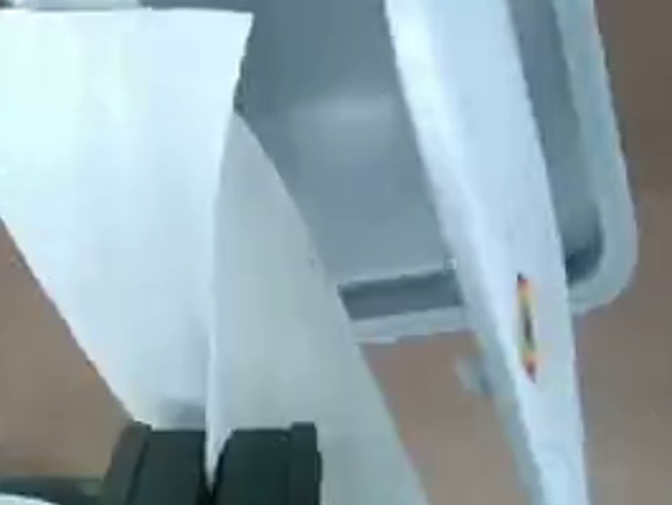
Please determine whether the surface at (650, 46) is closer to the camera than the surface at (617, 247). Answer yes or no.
no

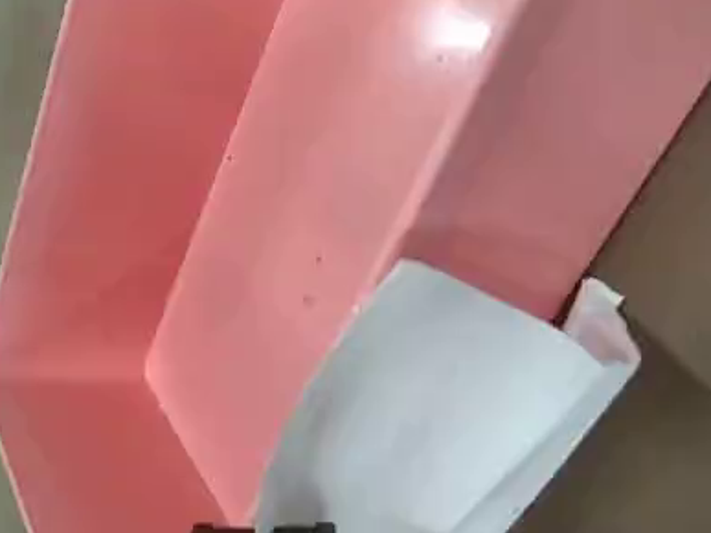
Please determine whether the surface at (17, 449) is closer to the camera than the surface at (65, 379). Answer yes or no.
yes

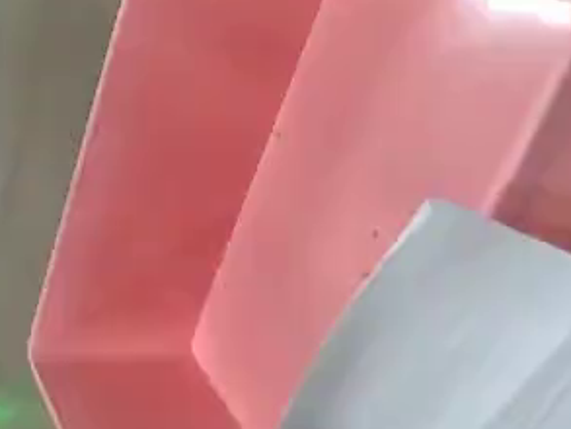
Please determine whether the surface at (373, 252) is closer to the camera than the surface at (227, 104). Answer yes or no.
yes

